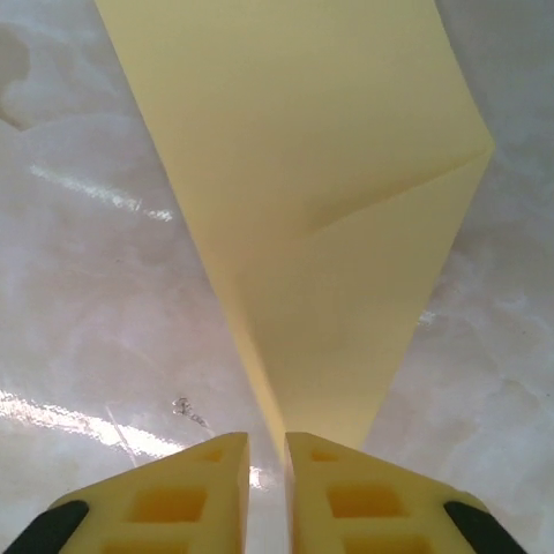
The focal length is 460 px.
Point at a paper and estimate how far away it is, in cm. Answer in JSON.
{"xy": [320, 135], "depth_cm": 14.9}
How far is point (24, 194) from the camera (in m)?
0.14
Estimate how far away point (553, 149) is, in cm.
16.0
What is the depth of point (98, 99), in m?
0.14
